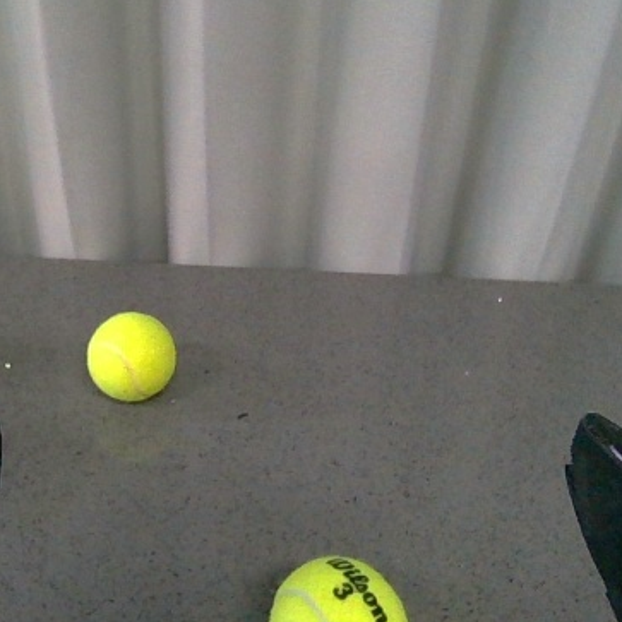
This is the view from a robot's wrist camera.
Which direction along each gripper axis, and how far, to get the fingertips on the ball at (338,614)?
1.8 in to the right; 8.6 in down; 4.5 in forward
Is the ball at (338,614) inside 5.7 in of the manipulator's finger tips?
nope
